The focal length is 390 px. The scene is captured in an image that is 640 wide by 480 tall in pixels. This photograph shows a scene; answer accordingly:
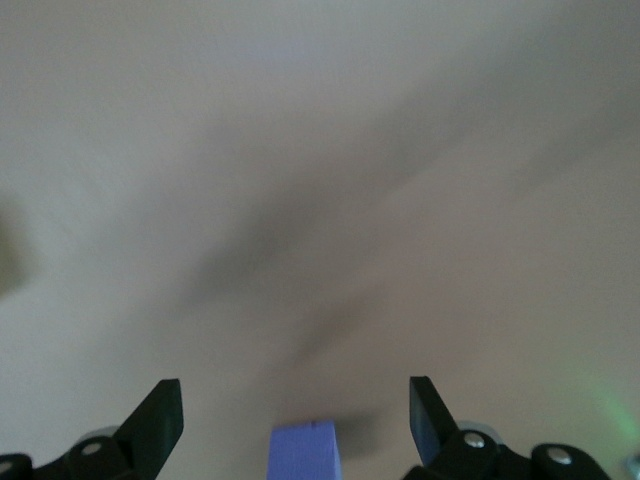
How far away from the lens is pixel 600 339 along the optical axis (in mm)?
324

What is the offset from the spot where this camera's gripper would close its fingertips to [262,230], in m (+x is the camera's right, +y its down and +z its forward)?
(-0.031, -0.067, 0.107)

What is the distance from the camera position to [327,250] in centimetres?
28.0

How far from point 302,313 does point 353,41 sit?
192 mm

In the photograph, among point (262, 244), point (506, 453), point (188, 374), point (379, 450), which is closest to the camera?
point (506, 453)

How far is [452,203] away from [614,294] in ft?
0.533

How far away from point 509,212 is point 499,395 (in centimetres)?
18.0

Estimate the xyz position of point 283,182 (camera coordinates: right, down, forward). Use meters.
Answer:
(-0.026, -0.039, 0.257)

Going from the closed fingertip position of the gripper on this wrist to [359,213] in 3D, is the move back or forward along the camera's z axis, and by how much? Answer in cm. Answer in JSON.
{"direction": "forward", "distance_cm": 10.4}

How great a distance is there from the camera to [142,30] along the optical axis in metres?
0.215

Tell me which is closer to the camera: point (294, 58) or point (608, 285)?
point (294, 58)

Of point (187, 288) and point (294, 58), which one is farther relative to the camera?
point (187, 288)

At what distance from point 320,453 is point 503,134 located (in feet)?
0.956

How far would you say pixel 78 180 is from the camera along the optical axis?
0.824 ft

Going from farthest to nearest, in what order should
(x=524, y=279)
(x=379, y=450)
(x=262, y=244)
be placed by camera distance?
(x=379, y=450), (x=524, y=279), (x=262, y=244)

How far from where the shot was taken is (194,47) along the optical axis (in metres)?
0.220

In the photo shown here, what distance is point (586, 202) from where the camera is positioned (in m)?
0.270

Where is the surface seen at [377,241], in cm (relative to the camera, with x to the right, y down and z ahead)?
(3.9, 0.0, 27.8)

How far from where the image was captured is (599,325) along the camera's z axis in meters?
0.318

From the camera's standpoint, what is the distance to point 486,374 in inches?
13.28

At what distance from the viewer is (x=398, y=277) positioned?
0.956 ft

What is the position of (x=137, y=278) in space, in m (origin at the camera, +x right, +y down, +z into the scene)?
(-0.137, 0.027, 0.284)

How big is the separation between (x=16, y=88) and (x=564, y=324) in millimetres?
421

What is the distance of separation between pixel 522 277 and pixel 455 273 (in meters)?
0.053

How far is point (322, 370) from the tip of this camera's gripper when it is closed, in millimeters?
173

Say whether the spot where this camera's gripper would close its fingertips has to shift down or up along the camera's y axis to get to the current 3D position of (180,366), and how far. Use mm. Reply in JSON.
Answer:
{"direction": "down", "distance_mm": 45}

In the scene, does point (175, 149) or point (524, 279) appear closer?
point (175, 149)
